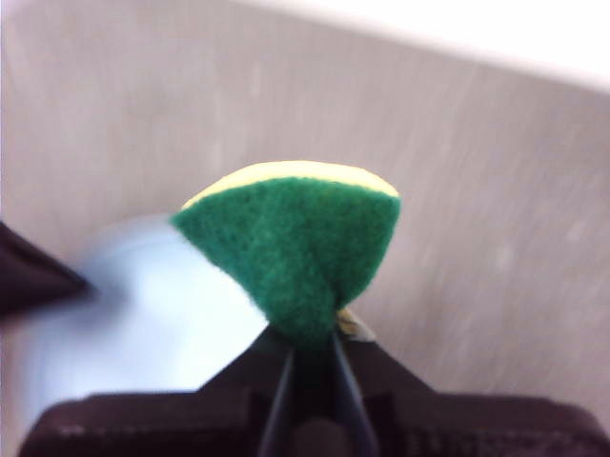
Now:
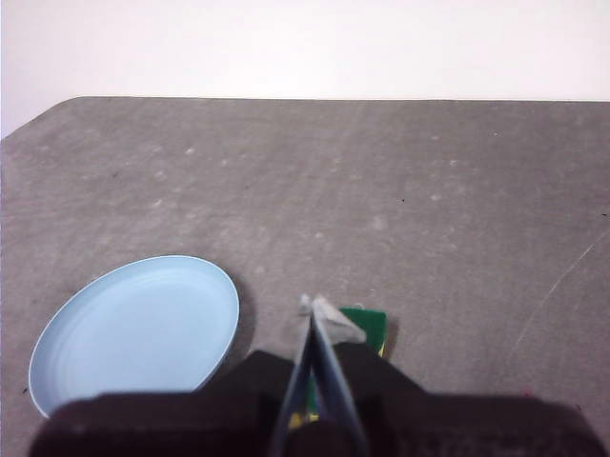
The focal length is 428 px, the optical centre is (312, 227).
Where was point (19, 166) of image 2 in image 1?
[29, 58]
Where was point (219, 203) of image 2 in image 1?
hidden
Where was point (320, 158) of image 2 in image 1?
[423, 132]
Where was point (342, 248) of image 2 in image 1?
[459, 279]
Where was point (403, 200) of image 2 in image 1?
[535, 221]
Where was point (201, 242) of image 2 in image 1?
hidden
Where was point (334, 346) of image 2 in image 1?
on the gripper
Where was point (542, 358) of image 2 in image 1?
out of view
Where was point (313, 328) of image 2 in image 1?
on the gripper
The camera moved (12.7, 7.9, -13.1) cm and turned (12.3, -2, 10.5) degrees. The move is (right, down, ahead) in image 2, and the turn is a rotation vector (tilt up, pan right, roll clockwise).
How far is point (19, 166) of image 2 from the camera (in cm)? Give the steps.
In image 1: (29, 58)
Lens distortion: small
Without the rotation = (29, 58) rotated by (-12.3, 2, -10.5) degrees = (46, 208)
Parallax in y = 208 - 166 = 42 px
Pixels from centre = 208 - 227 = -19 px
Depth = (focal length × move down - pixels from centre × move ahead) / parallax = (428 × 7.9 - (-19) × (-13.1)) / 42 = (3381.2 - 248.9) / 42 = 3132.3 / 42 = 74.6 cm
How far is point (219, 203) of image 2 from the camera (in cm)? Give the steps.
In image 1: hidden, so can't triangulate
Depth ≈ 59.9 cm
